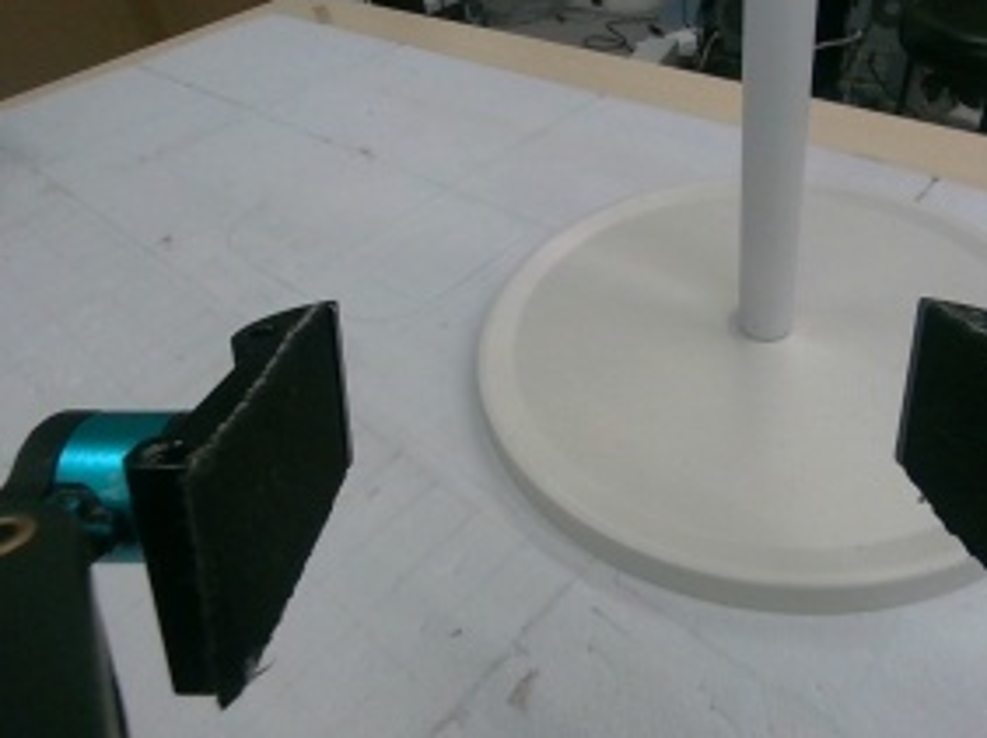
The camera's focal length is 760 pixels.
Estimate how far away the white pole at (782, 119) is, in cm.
21.7
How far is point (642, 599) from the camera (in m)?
0.208
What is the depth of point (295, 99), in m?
0.523
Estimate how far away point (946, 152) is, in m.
0.365
